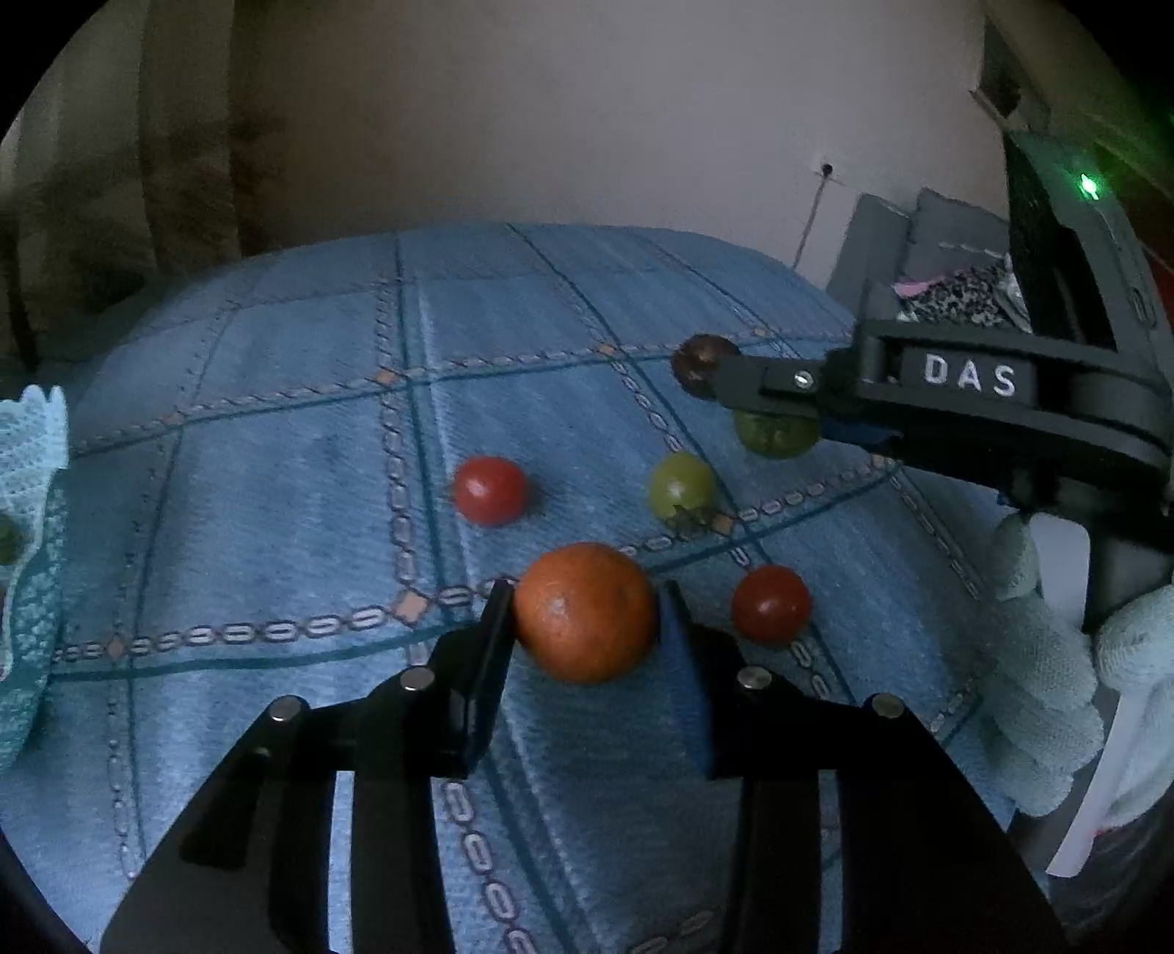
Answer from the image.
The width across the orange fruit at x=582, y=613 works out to 36 mm.
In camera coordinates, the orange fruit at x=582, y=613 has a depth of 102 mm.
